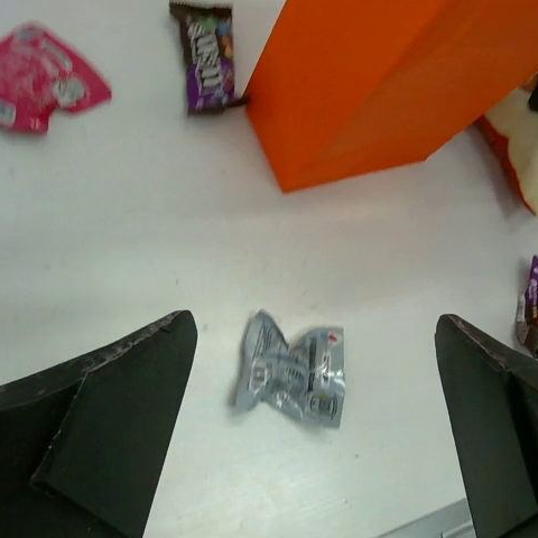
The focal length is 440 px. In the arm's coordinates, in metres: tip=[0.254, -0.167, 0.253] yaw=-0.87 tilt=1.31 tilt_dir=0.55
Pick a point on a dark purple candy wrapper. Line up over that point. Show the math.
Dark purple candy wrapper: pixel (206, 27)
Going straight down, the gripper lands at: (180, 395)
Gap right in the picture ≈ -0.027 m, after correcting for the viewing angle (in raw pixels, the point is right of the landing spot)
Gap up in the picture ≈ 0.345 m
Picture right, in the arm's axes = (cos(yaw), sin(yaw)) = (cos(-0.87), sin(-0.87)) = (0.645, -0.764)
Picture up, in the arm's axes = (-sin(yaw), cos(yaw)) = (0.764, 0.645)
Move = gap right * picture right + gap up * picture up = -0.027 * (0.645, -0.764) + 0.345 * (0.764, 0.645) = (0.246, 0.243) m
New position = tip + move = (0.254, -0.167) + (0.246, 0.243) = (0.500, 0.076) m
Distance to move = sqrt(0.246^2 + 0.243^2) = 0.346 m
Lined up to begin with (within 0.02 m)? 0.346 >= 0.02, so no
